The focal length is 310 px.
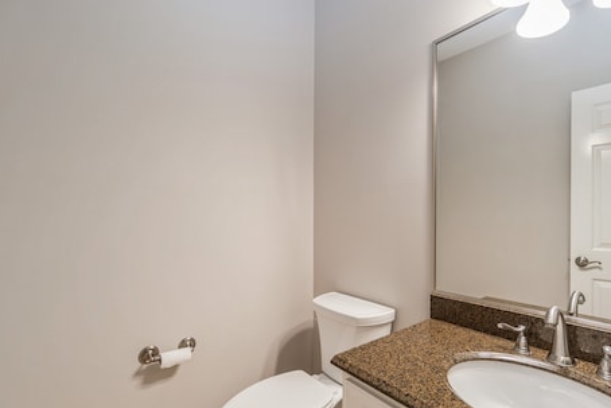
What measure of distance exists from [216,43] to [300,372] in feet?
5.13

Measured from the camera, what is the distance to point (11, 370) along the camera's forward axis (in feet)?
3.74

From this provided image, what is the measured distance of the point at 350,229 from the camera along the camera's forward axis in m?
1.53

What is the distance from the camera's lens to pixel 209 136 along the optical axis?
4.98ft

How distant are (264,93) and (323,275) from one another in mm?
1013

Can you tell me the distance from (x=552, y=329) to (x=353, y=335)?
2.35 ft

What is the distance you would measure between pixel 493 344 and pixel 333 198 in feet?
3.32

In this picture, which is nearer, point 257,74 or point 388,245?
point 388,245

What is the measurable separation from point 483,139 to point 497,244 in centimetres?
37

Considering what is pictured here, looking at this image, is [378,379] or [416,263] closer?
[378,379]

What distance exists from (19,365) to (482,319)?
1.57 meters

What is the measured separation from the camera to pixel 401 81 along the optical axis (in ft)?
4.30

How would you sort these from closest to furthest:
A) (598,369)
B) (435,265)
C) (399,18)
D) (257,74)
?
(598,369), (435,265), (399,18), (257,74)

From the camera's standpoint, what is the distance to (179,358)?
133 centimetres

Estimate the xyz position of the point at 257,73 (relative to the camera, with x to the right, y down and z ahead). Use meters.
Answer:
(-0.22, -0.65, 1.66)

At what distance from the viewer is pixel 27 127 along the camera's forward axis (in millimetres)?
1192

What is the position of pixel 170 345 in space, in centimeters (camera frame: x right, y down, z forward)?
(-56, 62, 139)

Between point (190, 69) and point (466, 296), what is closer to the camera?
point (466, 296)

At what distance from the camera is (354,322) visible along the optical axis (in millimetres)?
1217

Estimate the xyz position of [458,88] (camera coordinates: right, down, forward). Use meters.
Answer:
(0.58, -0.43, 1.11)

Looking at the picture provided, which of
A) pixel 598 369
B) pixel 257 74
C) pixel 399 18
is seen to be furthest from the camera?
pixel 257 74

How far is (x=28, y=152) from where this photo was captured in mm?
1191

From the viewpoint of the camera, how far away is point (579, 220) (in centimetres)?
78
